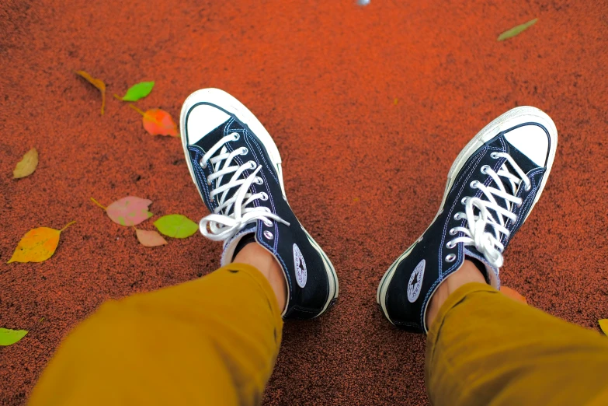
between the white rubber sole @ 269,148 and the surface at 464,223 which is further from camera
white rubber sole @ 269,148
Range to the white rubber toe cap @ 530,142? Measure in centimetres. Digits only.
48.7
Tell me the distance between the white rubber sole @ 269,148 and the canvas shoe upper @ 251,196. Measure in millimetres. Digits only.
73
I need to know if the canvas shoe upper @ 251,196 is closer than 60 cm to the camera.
yes
